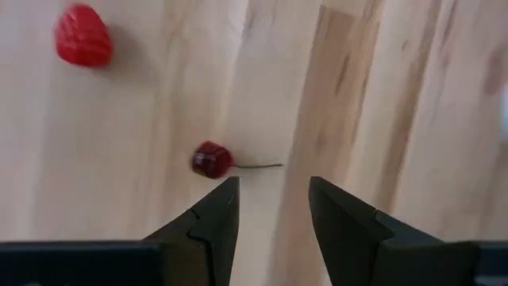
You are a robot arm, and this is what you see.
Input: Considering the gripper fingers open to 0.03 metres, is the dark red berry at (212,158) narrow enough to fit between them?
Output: Yes
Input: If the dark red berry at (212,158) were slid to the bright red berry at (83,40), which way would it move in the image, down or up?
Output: Up
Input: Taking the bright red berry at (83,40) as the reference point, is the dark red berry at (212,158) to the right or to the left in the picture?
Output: Right
